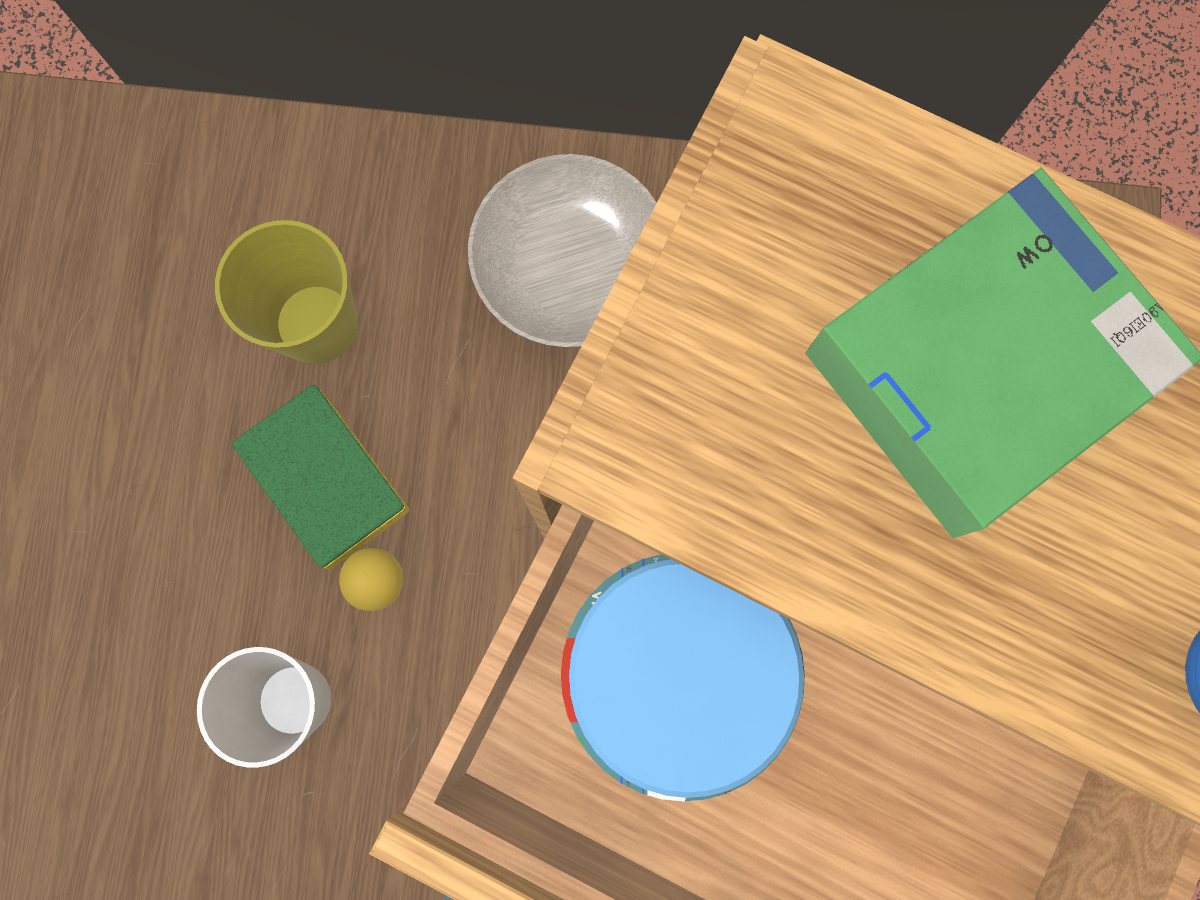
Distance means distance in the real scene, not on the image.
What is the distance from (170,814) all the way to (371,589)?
20.7 cm

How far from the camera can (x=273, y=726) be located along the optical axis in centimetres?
77.1

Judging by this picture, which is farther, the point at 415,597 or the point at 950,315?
the point at 415,597

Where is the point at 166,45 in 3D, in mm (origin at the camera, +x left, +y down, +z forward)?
(486, -453, 1271)

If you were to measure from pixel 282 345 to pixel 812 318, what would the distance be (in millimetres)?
429

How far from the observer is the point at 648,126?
134.1 cm

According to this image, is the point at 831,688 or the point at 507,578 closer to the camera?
the point at 831,688

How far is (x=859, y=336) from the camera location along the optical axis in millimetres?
359

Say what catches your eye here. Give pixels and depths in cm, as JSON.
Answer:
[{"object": "cup", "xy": [261, 706], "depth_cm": 77.3}, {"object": "box", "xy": [1001, 355], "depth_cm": 35.8}]

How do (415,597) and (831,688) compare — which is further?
(415,597)

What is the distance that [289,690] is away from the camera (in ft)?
2.542

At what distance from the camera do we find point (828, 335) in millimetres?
361

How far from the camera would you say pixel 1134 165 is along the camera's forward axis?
1.714m

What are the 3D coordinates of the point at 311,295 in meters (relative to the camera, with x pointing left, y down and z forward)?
(0.209, -0.112, 0.823)

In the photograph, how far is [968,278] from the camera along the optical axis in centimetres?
36.3

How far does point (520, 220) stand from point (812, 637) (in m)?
0.436

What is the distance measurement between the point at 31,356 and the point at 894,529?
67.8cm

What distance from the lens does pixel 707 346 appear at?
15.49 inches
